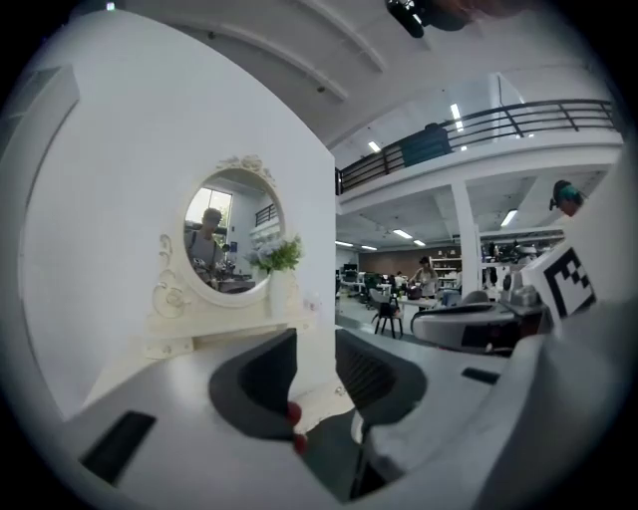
the table seen at (189, 334) range from camera (centimetres) = 37
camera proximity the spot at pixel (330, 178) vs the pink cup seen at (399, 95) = not in the image
